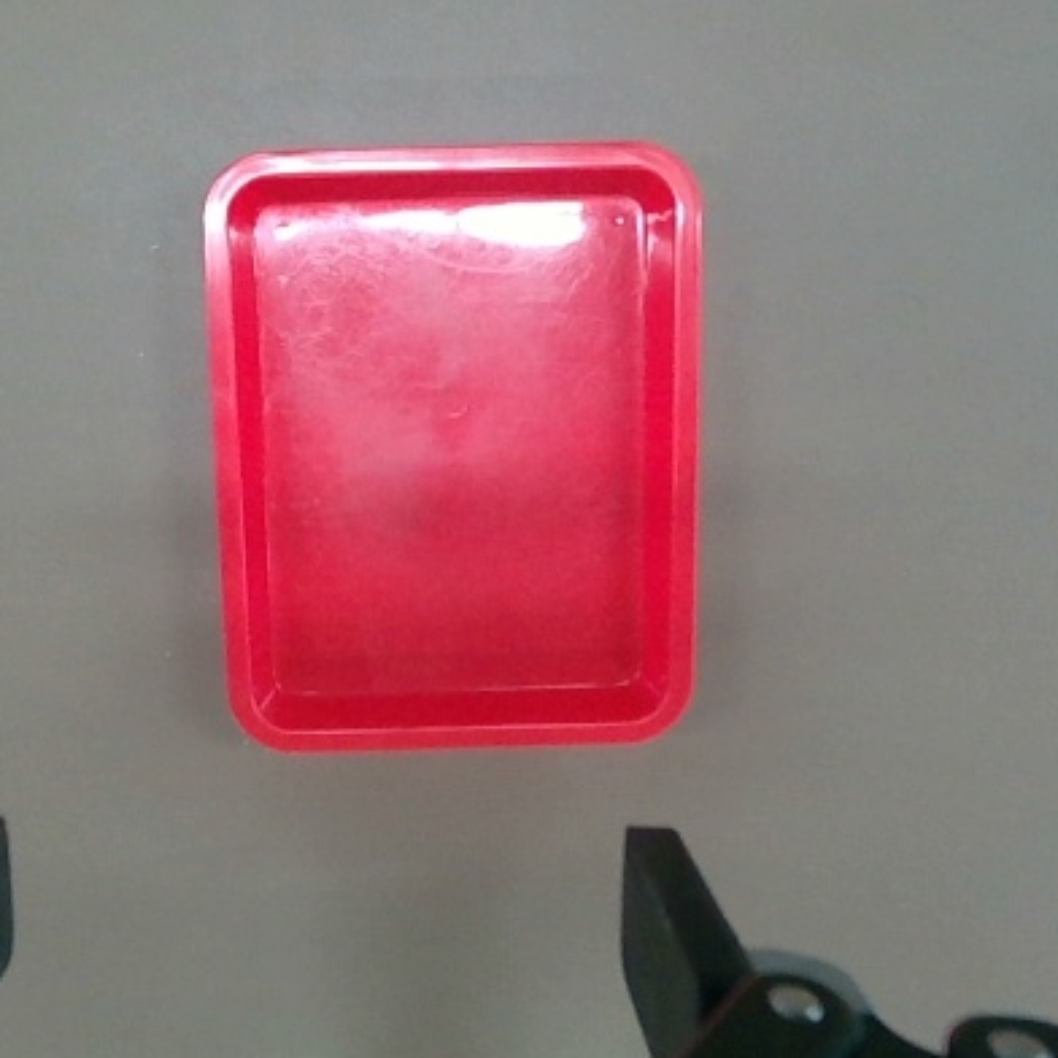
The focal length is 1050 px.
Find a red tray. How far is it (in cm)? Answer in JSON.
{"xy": [460, 468], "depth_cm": 60.1}
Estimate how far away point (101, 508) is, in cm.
60.6
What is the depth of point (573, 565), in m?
0.611
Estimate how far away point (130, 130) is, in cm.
57.3
